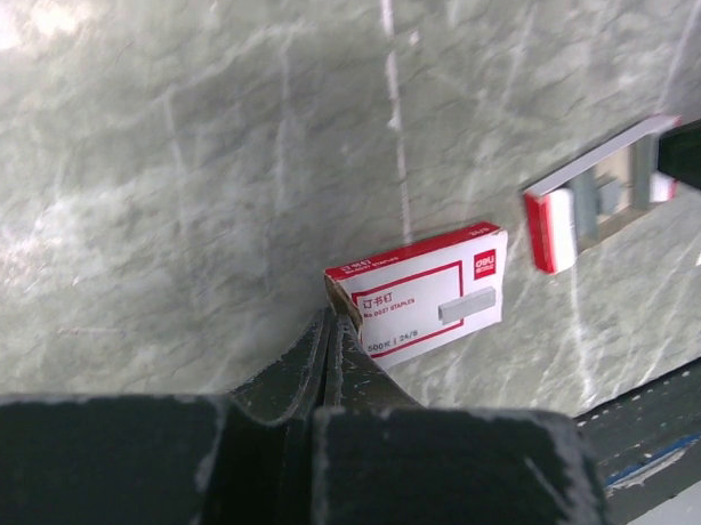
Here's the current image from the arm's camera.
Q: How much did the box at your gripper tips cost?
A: I can't tell the price of the box from this photo.
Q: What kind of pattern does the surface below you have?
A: Grey, marble-like mottling with pale streaks
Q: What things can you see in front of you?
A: Two red-and-white boxes, grey staple strips, a grey surface
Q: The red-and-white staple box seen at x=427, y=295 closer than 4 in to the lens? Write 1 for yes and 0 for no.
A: 0
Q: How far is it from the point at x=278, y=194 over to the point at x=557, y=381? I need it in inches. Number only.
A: 6.8
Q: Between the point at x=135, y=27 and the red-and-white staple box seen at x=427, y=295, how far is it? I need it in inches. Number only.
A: 4.5
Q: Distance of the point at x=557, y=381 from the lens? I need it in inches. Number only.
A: 8.8
